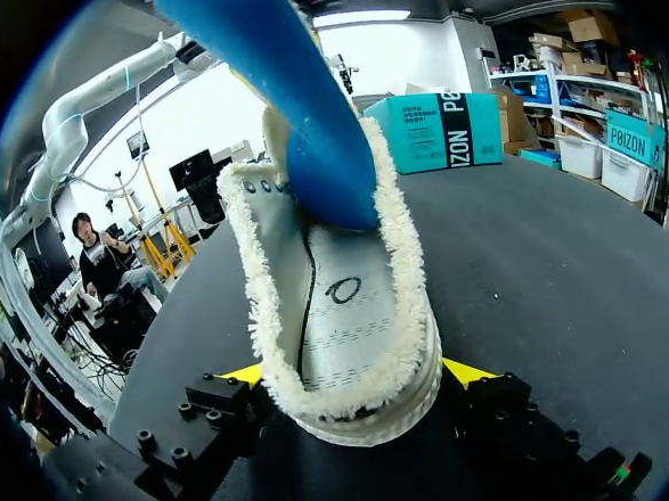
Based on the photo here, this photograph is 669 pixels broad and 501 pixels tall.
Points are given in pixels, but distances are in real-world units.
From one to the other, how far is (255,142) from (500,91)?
2959 millimetres

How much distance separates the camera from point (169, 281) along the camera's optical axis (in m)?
2.474

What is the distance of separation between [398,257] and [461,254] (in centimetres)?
11.0

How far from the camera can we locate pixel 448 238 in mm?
190

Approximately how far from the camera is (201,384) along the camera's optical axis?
63mm

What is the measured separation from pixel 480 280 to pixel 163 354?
25.8 centimetres

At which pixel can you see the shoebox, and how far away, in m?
[437, 131], 0.357 m

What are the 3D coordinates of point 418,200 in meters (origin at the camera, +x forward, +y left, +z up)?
(0.280, -0.103, 0.063)

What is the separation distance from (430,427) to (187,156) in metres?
3.805

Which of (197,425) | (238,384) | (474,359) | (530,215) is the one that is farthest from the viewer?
(530,215)

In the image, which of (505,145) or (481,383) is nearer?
(481,383)

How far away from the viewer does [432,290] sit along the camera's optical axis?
0.467ft

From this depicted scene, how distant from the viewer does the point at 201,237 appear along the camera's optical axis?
3.357 meters

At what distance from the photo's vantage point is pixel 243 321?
0.167 metres

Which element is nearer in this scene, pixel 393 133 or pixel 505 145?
pixel 393 133

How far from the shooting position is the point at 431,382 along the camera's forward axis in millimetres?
63

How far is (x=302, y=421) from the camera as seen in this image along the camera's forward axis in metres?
0.057

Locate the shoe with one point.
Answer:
(342,323)

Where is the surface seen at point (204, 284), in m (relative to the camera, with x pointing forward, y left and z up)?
(0.243, 0.149, -0.035)

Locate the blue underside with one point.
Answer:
[279, 85]
